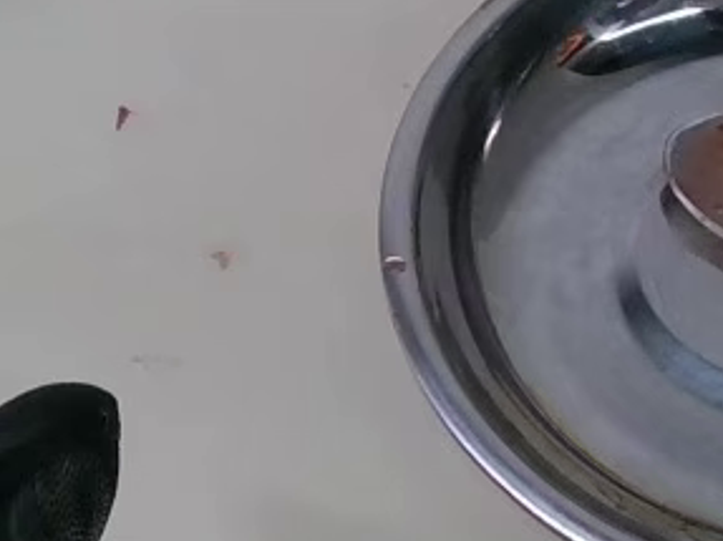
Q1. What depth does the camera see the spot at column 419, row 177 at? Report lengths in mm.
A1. 179

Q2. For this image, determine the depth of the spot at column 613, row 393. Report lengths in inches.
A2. 6.5

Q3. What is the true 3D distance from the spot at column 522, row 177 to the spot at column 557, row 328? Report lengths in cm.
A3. 3.1

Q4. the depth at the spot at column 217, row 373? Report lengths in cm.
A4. 18.4

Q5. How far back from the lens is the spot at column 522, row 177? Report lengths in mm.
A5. 188

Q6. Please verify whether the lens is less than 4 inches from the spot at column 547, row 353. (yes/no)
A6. no

